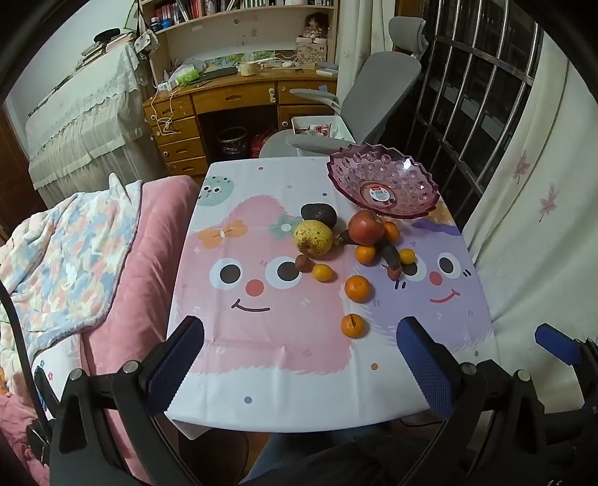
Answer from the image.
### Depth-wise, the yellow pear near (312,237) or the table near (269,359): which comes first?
table

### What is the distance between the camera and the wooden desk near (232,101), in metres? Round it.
1.05

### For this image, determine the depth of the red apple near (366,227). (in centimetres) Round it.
38

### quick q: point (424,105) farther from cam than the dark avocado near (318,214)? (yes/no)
yes

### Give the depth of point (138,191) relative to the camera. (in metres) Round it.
0.75

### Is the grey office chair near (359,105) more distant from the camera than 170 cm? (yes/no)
no

